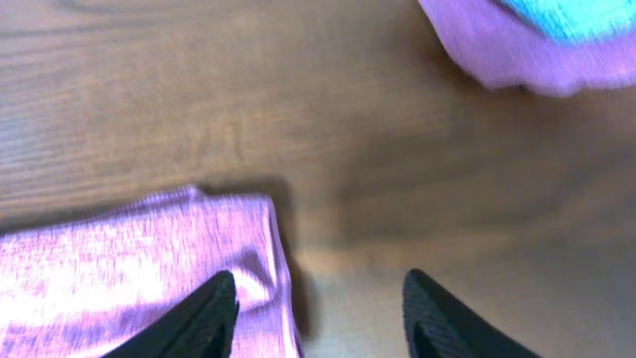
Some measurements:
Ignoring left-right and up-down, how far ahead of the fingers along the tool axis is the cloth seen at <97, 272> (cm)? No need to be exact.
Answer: 6 cm
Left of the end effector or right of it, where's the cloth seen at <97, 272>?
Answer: Left
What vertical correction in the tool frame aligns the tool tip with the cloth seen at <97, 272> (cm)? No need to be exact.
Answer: Down: 4 cm
